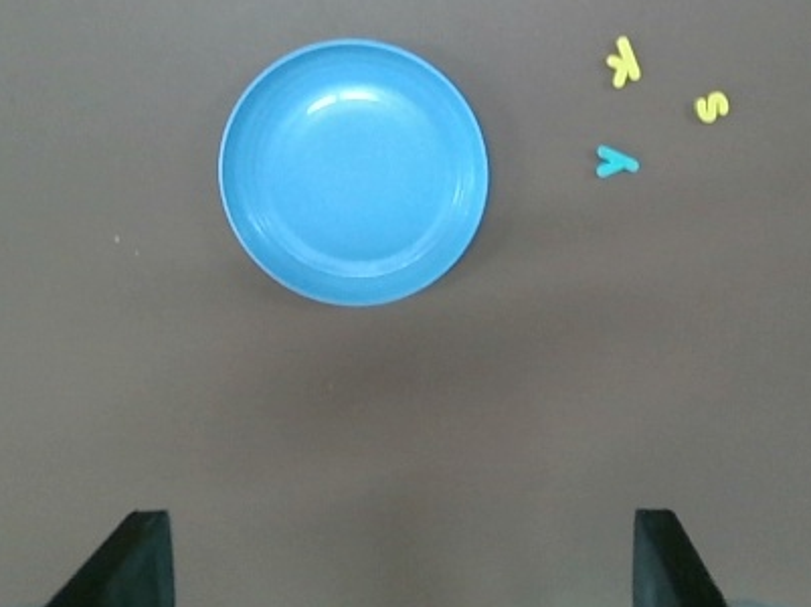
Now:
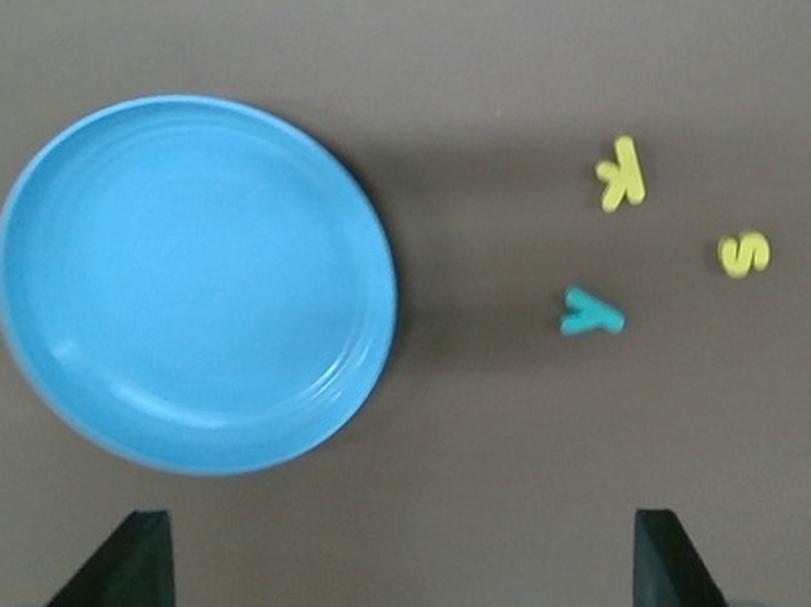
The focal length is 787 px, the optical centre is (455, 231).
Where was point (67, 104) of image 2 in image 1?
[253, 60]
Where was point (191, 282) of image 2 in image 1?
[345, 171]
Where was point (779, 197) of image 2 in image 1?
[729, 65]
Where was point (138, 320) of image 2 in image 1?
[311, 203]
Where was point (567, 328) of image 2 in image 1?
[601, 173]
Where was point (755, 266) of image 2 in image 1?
[720, 114]
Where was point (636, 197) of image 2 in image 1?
[634, 76]
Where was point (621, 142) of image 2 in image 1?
[621, 40]
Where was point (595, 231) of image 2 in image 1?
[611, 104]
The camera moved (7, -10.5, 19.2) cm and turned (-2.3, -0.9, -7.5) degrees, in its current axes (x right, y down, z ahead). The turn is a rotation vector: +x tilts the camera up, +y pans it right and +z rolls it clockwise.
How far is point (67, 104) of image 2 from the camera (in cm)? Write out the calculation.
Same point in image 1: (253, 60)
Lens distortion: small
Without the rotation = (253, 60) rotated by (2.3, 0.9, 7.5) degrees = (290, 3)
Disparity in x = 290 - 67 = 223 px
Pixels from centre = 290 - 455 = -165 px
Depth = (focal length × move right - pixels from centre × move ahead) / disparity = (787 × 7 - (-165) × 19.2) / 223 = (5509 - (-3168)) / 223 = 8677 / 223 = 38.9 cm
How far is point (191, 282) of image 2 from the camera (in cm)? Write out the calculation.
Same point in image 1: (345, 171)
Lens distortion: small
Without the rotation = (345, 171) rotated by (2.3, 0.9, 7.5) degrees = (368, 126)
Disparity in x = 368 - 191 = 177 px
Pixels from centre = 368 - 455 = -87 px
Depth = (focal length × move right - pixels from centre × move ahead) / disparity = (787 × 7 - (-87) × 19.2) / 177 = (5509 - (-1670.4)) / 177 = 7179.4 / 177 = 40.6 cm
